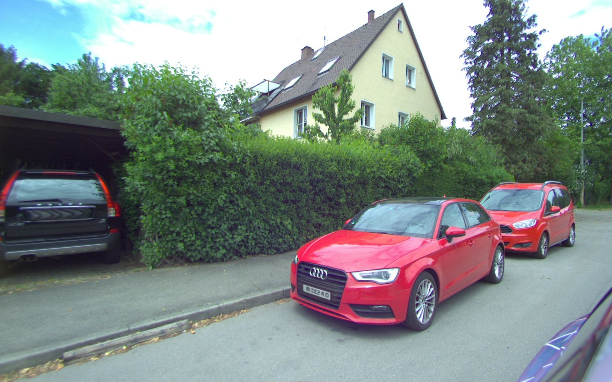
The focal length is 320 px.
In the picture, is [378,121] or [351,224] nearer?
[351,224]

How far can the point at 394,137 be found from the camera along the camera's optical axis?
10411 millimetres

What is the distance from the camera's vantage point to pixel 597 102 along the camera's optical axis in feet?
83.8

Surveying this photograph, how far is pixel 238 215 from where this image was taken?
611 cm

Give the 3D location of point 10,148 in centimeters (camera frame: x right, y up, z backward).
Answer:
(-665, 86, -720)

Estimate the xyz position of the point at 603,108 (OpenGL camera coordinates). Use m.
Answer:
(23.45, 5.92, -24.63)

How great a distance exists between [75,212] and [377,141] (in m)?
7.12

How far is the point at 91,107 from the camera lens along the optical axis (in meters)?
10.1

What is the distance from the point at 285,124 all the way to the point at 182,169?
14073 mm

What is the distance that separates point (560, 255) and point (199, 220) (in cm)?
807

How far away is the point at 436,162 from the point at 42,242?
1008cm

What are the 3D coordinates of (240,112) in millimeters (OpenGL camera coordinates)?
(-1325, 1559, -6874)

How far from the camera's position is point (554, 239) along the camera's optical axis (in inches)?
293

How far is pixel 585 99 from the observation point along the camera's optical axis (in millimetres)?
27535

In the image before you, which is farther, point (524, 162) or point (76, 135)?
point (524, 162)

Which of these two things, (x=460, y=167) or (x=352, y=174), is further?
(x=460, y=167)

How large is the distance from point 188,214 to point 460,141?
400 inches

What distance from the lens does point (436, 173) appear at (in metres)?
10.5

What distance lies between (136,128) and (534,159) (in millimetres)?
17754

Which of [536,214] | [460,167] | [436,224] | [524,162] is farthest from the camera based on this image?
[524,162]

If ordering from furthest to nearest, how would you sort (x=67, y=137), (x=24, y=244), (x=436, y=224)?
(x=67, y=137), (x=24, y=244), (x=436, y=224)

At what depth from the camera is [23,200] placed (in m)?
4.70

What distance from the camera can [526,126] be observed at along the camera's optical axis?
1535 cm
